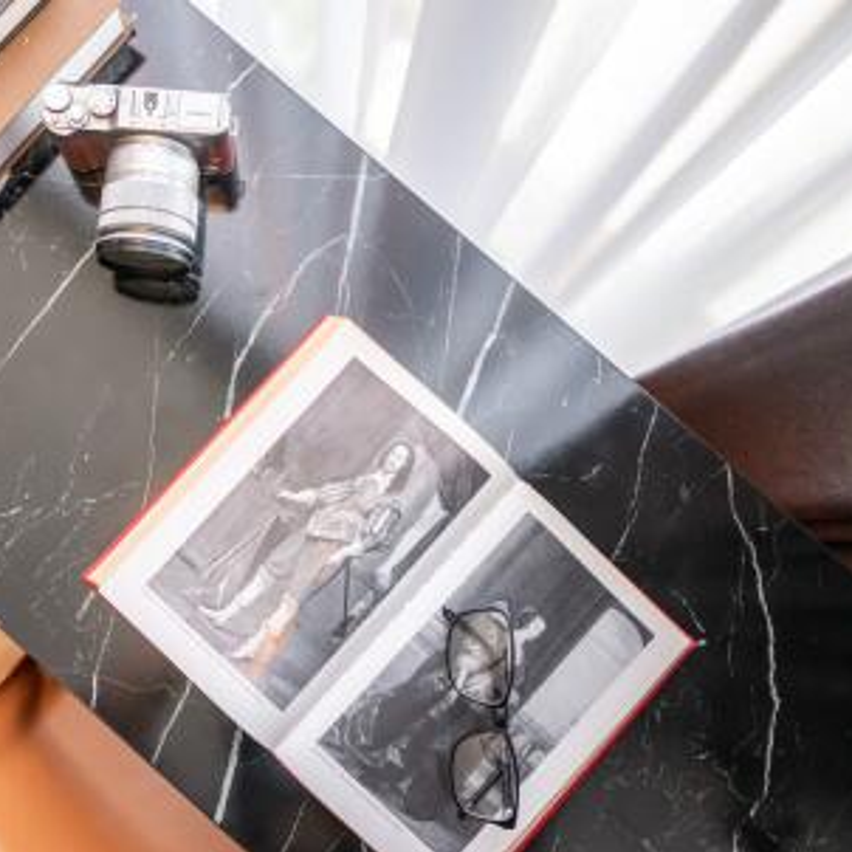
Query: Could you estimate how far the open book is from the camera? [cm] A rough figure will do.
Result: 80 centimetres
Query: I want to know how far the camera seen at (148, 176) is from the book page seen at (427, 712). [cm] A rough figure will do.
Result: 37 centimetres
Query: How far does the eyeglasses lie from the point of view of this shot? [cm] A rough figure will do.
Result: 79 centimetres
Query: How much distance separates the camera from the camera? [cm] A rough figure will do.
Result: 77 centimetres
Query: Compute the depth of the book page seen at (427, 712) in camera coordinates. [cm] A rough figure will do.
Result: 79 centimetres
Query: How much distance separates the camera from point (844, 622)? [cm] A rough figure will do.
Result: 82 centimetres
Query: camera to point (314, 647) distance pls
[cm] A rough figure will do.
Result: 79 centimetres
